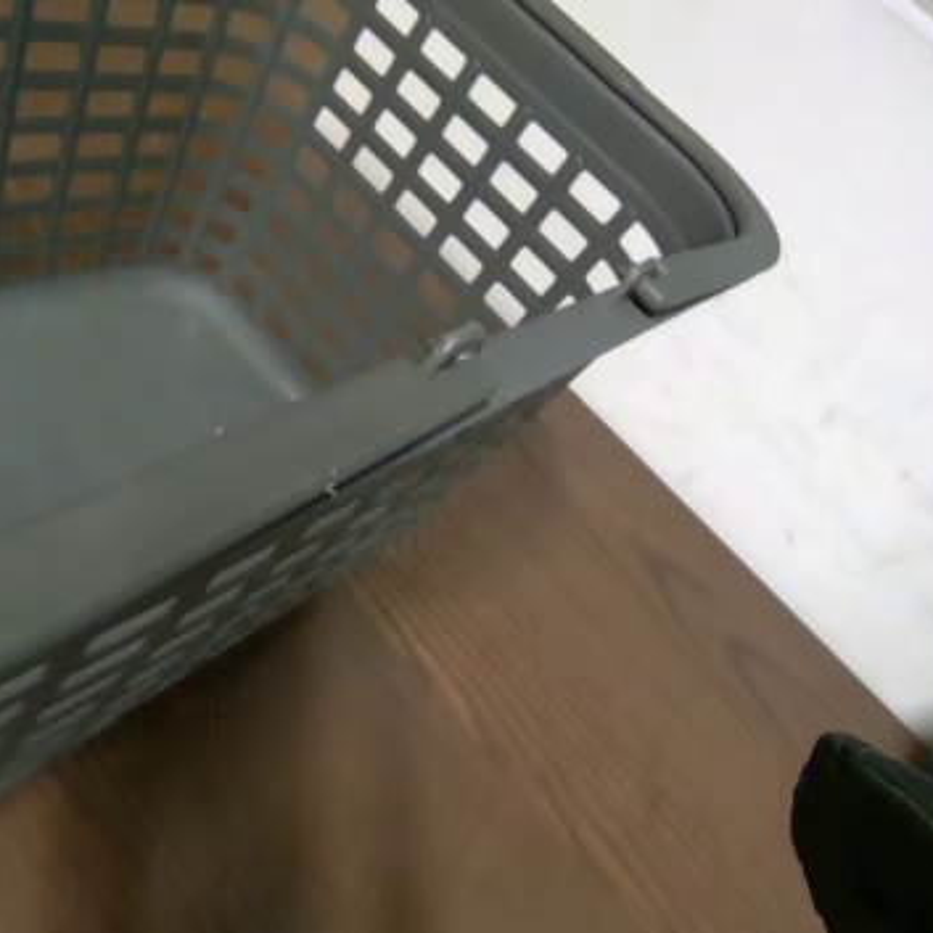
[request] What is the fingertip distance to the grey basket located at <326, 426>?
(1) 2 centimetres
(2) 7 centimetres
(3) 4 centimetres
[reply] 2
